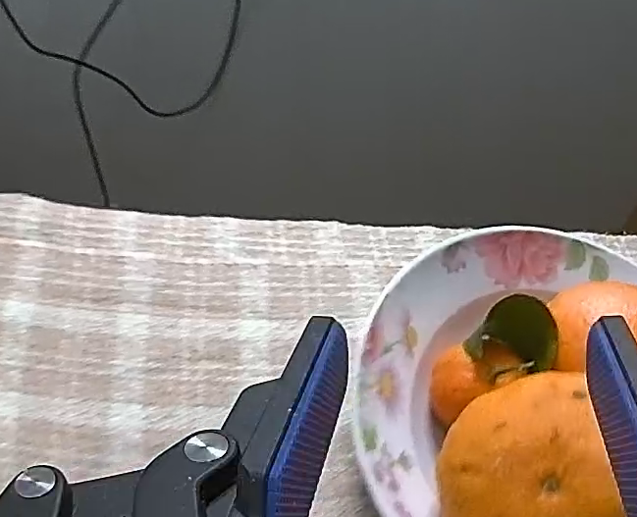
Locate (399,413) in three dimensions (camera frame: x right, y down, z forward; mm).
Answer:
(26, 54, 205)

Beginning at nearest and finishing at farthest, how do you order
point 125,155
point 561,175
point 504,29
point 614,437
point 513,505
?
point 614,437, point 513,505, point 504,29, point 125,155, point 561,175

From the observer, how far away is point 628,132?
0.642 metres

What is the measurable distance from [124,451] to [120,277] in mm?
73

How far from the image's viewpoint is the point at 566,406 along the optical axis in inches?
6.07

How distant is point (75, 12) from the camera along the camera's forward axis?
0.435 meters

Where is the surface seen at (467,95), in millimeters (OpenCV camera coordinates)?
(147, -163, 576)

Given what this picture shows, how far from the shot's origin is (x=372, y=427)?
0.192 metres

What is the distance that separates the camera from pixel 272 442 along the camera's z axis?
8.7 cm

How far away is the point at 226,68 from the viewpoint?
0.526 meters

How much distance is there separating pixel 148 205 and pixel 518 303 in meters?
0.508

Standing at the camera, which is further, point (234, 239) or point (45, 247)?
point (234, 239)

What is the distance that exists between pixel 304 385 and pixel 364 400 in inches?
3.89

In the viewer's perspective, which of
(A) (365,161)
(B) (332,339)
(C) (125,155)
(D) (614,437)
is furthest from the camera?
(A) (365,161)

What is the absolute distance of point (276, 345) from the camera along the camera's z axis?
239 millimetres

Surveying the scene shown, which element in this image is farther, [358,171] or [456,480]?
[358,171]

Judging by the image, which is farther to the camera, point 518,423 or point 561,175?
point 561,175

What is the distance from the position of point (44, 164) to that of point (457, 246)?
0.467 m

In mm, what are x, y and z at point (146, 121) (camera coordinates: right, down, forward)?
(-166, -122, 544)

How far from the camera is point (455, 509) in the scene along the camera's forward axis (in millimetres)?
159

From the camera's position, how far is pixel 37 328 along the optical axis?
8.66 inches

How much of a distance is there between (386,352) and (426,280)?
0.122 ft
